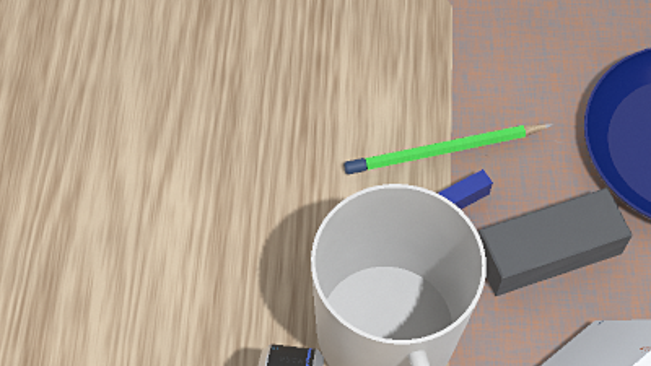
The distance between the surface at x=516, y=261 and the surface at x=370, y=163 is 12.0 cm.
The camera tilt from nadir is 27°.
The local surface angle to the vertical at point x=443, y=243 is 3°.
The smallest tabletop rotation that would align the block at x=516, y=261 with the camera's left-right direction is 20°.
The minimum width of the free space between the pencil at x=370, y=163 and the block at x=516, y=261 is 6.2 cm.
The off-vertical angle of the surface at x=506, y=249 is 90°.
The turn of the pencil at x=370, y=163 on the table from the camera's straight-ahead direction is 74°.
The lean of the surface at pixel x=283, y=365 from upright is 62°.
